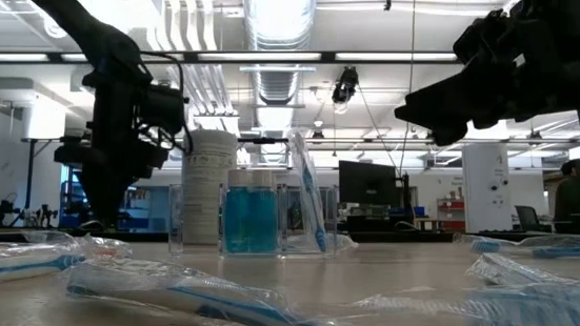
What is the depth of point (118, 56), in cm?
50.3
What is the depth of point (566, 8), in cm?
35.3
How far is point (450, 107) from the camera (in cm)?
34.2
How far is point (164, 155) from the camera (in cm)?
52.8
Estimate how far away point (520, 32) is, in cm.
28.6
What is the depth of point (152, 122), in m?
0.554
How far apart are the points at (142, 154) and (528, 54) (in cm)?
45.7
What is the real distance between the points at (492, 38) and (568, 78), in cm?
8.3
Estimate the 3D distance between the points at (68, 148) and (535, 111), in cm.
54.0
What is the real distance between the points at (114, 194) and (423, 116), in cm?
45.6
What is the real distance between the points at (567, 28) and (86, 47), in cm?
60.1
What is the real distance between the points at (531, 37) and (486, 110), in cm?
6.9
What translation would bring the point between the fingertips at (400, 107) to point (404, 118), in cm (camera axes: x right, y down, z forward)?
1.1, 0.8, 1.5
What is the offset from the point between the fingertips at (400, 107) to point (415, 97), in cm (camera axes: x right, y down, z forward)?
0.6, -0.6, -2.3
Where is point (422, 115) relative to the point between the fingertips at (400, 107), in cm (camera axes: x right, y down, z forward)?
3.2, 0.4, 1.7
